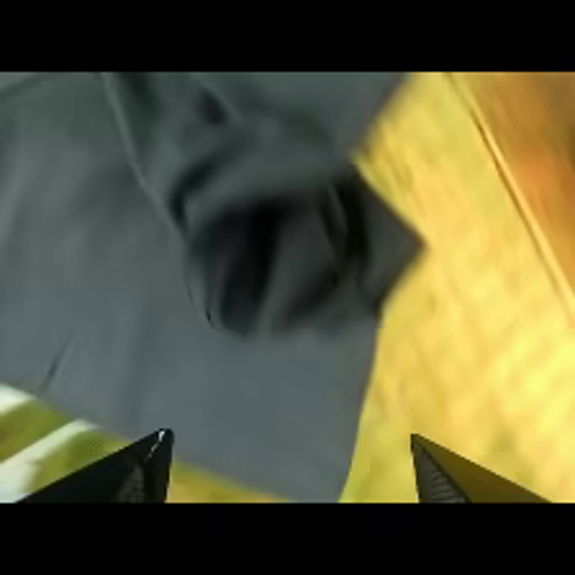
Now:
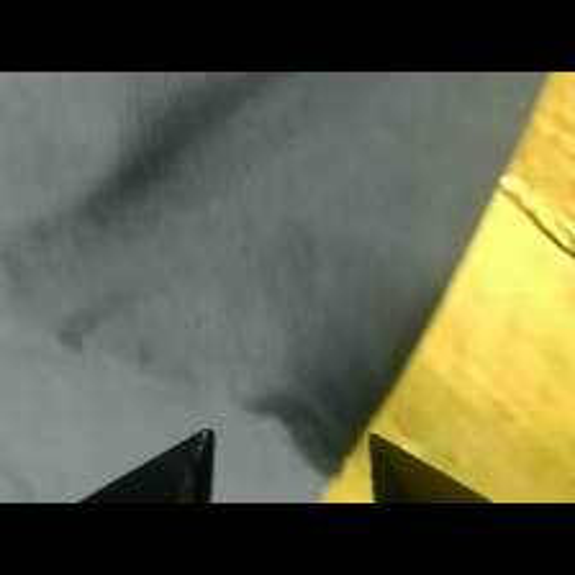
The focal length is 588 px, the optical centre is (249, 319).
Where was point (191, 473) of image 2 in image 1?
on the gripper
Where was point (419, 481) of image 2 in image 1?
on the gripper
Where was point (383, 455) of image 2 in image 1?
on the gripper
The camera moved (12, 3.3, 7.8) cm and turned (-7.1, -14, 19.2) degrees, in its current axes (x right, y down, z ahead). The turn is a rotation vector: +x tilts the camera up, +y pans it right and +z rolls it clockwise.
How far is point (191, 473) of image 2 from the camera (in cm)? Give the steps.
In image 1: it moves with the camera, so can't triangulate
Depth ~ 16.4 cm
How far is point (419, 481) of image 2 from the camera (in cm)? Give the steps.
In image 1: it moves with the camera, so can't triangulate
Depth ~ 14.9 cm
